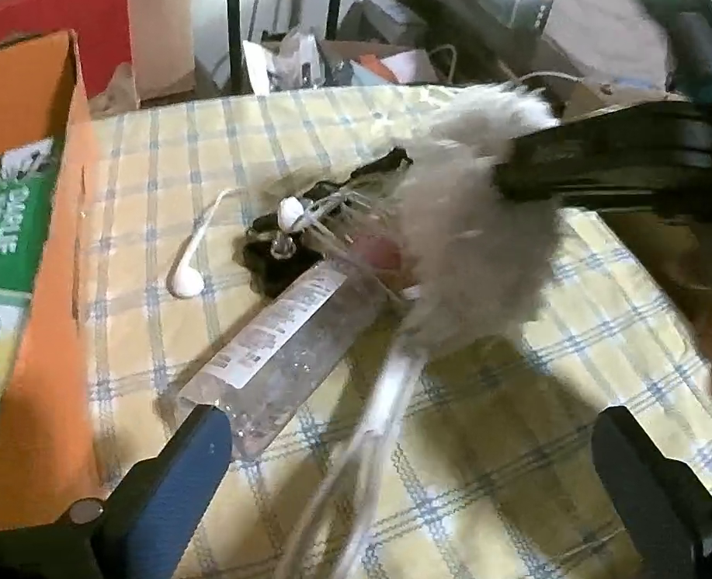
Input: Which of the two, pixel (492, 492) or pixel (196, 85), is further from the camera?
Output: pixel (196, 85)
Input: What depth would a depth sensor at the camera report for pixel (421, 265)? A rough figure will do.
Output: 190 mm
Input: Which would the camera see as farther away: pixel (465, 399) or pixel (505, 15)?
Output: pixel (505, 15)
Input: pixel (195, 468) further than 43 mm from cam
Output: yes
Input: How far is pixel (602, 451) from where the picture was taken? A rough figure will do.
Output: 96 mm
